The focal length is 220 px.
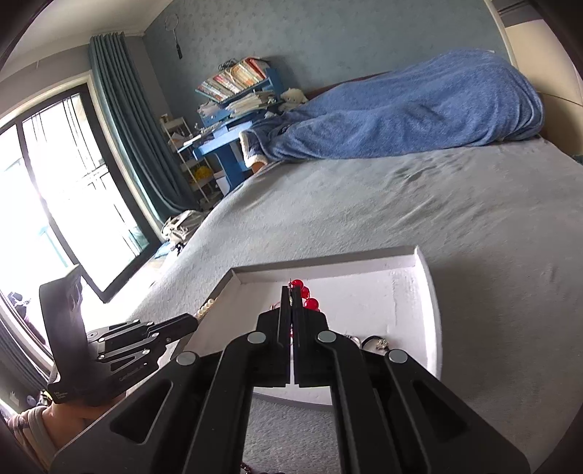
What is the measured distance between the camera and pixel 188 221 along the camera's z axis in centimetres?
159.0

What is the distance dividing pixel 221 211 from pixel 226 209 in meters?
0.020

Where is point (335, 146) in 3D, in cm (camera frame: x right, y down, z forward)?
(19.1, -37.8, 84.6)

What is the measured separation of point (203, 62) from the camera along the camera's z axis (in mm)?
1466

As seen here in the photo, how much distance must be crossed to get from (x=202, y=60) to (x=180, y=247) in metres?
1.701

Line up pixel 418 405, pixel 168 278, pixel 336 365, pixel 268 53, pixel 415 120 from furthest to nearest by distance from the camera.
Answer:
pixel 268 53
pixel 415 120
pixel 168 278
pixel 336 365
pixel 418 405

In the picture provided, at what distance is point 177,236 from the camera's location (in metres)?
1.503

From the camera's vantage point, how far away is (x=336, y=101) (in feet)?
3.153

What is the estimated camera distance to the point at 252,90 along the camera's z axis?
1392 mm

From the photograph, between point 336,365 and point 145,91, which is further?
point 145,91

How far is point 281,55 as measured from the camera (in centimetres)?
129.1

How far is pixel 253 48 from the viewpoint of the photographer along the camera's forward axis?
4.269ft

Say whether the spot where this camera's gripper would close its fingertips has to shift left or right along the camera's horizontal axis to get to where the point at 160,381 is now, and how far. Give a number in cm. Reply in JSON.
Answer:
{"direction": "left", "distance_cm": 4.2}

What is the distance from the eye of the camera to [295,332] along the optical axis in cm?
8.5

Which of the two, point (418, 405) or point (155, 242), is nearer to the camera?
point (418, 405)

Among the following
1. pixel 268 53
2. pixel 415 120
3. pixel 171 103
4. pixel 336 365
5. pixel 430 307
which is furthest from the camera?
pixel 171 103

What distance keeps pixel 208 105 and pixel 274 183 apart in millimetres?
1326

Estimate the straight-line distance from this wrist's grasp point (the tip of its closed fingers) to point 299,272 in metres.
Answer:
0.193

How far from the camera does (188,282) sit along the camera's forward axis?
0.441 meters

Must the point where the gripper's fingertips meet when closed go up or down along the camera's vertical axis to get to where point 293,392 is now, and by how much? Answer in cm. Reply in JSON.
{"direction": "down", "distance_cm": 11.6}

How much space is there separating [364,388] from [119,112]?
2224mm

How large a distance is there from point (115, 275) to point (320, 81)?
7.837 feet

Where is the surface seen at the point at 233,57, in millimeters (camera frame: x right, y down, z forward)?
(-469, -1534, 1388)

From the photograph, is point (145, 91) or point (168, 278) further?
point (145, 91)

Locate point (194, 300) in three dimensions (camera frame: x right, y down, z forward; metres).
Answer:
(-0.178, 0.115, 0.385)

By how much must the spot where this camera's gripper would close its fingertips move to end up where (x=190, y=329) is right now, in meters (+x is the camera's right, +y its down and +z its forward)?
(-0.100, 0.055, 0.069)

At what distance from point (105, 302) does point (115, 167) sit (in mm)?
1222
